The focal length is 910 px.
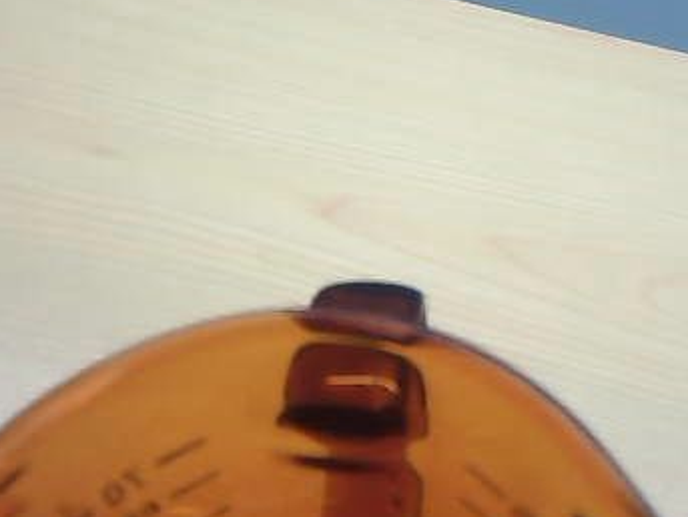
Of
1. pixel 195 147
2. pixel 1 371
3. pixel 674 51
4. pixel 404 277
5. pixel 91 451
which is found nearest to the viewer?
pixel 91 451

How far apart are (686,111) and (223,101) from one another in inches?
8.99

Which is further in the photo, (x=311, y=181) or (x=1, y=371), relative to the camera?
(x=311, y=181)

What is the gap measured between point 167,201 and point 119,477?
267 millimetres

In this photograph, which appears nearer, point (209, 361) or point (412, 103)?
point (209, 361)

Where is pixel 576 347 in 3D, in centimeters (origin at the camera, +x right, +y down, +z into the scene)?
(8.2, 3.2, 32.0)

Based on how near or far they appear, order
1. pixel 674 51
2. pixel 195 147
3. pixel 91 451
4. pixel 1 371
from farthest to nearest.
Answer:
pixel 674 51
pixel 195 147
pixel 1 371
pixel 91 451

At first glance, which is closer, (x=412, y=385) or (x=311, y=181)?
(x=412, y=385)

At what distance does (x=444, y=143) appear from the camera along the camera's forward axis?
1.305ft

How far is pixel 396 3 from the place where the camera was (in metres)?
0.484

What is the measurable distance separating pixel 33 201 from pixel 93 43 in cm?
11.0

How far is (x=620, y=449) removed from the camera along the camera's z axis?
291mm

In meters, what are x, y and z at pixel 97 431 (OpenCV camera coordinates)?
(-0.023, 0.016, 0.088)

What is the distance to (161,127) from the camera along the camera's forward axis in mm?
382

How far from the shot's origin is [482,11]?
48.9cm

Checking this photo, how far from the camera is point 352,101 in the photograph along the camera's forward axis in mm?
413

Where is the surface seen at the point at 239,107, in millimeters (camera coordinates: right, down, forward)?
(-46, -66, 399)

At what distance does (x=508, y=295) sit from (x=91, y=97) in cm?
19.4

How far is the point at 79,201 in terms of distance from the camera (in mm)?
344

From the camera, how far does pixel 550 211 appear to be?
0.373m

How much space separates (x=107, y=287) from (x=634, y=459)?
0.595 feet

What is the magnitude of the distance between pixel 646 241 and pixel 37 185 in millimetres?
239

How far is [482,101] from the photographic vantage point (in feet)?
1.401
